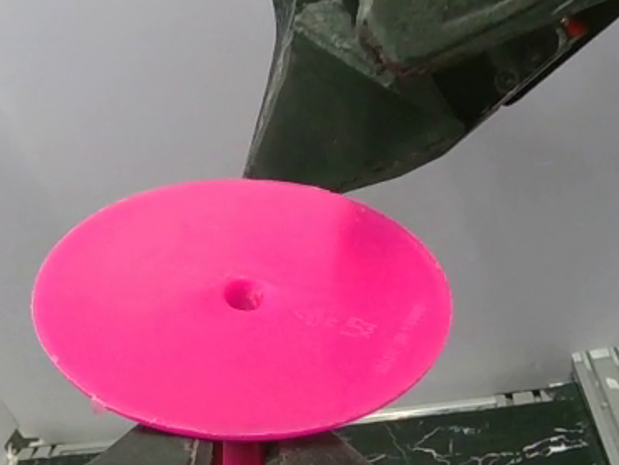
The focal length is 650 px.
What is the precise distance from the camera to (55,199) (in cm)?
66.8

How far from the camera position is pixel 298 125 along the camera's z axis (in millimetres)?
164

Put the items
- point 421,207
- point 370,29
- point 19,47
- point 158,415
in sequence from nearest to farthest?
point 158,415 → point 370,29 → point 19,47 → point 421,207

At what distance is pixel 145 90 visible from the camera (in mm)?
593

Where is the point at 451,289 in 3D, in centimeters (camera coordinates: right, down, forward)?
(14.9, 6.1, 70.2)

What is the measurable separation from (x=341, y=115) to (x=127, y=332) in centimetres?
9.1

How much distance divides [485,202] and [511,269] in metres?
0.086

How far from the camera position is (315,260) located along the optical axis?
0.404ft

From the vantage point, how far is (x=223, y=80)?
584 millimetres

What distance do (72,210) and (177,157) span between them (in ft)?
0.456

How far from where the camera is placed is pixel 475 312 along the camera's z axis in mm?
716

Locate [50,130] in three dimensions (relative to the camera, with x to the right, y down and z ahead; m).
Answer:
(-0.251, -0.099, 0.623)

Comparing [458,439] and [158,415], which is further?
[458,439]

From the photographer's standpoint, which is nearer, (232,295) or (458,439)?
(232,295)

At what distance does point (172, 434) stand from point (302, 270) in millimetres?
40

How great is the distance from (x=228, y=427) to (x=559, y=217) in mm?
617

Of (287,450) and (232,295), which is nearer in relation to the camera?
(287,450)

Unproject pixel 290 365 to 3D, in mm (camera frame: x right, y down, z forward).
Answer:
(-3, 20, 98)

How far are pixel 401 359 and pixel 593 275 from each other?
2.119 feet

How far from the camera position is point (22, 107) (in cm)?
61.2

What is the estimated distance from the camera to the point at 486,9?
123mm

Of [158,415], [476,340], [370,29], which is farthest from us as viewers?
[476,340]

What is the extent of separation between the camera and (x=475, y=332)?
73.2 cm
